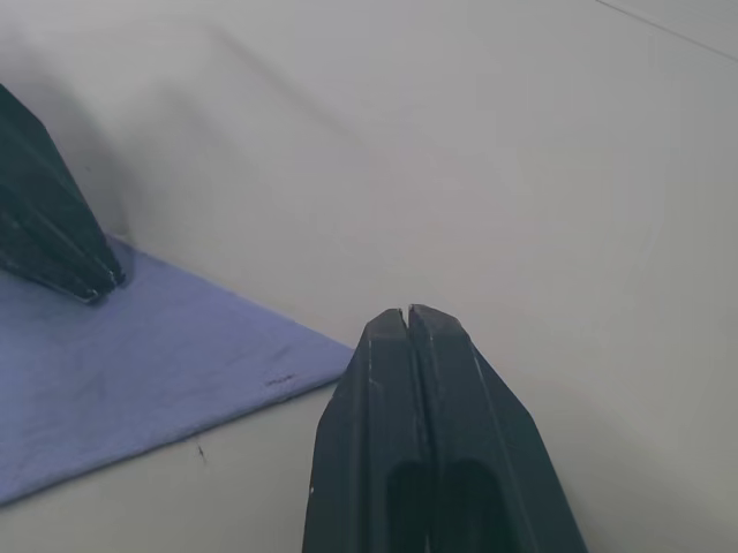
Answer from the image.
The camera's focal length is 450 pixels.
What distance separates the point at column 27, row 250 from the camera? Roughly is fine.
~4 inches

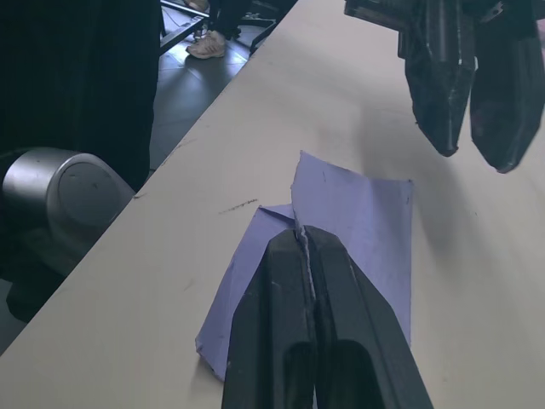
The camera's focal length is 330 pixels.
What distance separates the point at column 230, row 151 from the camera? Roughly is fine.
~7 inches

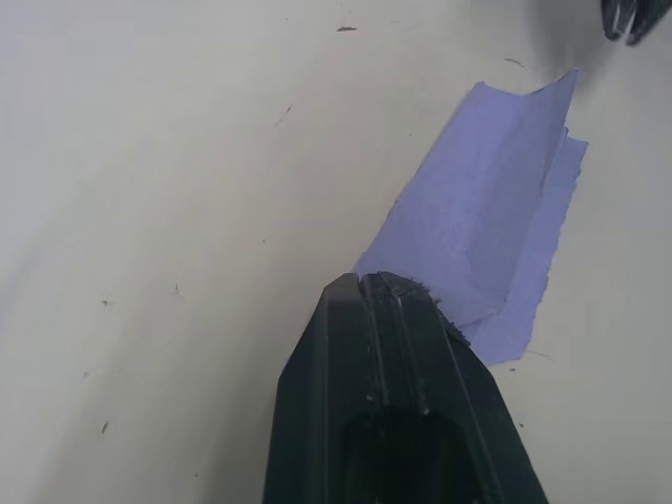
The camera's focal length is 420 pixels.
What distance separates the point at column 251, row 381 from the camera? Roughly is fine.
~4 inches

